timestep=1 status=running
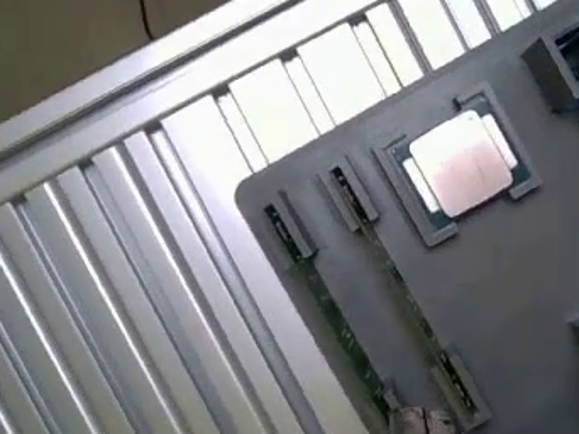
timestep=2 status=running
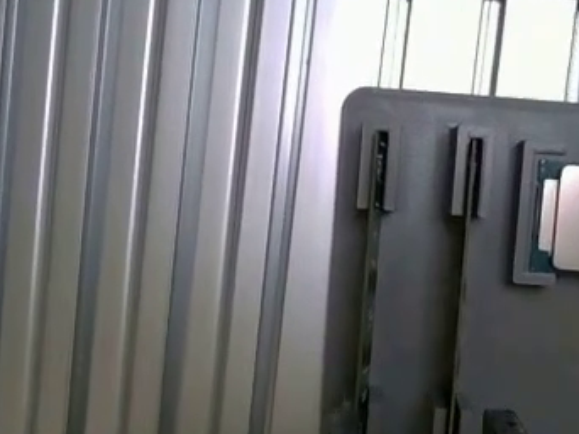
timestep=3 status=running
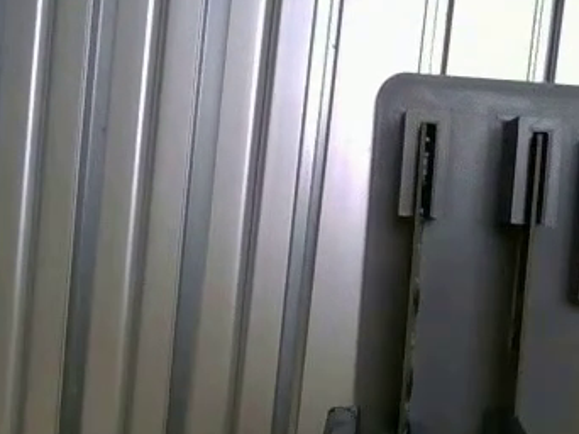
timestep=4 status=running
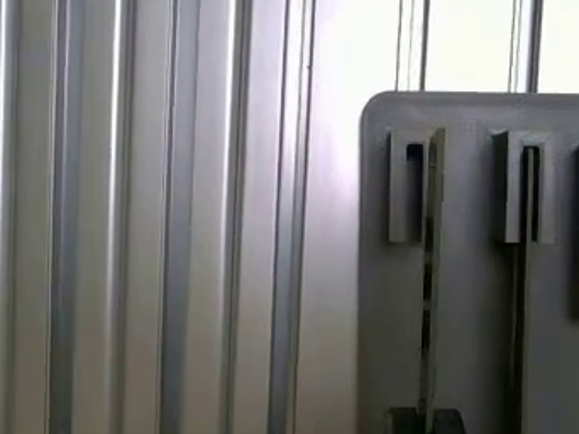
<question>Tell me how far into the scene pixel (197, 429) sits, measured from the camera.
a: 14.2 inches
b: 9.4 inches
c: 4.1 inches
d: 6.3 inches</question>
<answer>b</answer>
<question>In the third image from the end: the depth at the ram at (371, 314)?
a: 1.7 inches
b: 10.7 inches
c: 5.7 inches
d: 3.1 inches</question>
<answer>b</answer>
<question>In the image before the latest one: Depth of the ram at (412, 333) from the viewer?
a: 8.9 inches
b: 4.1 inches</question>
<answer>a</answer>
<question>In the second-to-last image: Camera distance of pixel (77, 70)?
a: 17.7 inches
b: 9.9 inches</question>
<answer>b</answer>
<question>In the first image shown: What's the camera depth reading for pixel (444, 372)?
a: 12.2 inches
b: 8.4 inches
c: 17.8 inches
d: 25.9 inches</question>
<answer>a</answer>
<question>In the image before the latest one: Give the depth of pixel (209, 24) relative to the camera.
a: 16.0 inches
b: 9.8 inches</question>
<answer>b</answer>
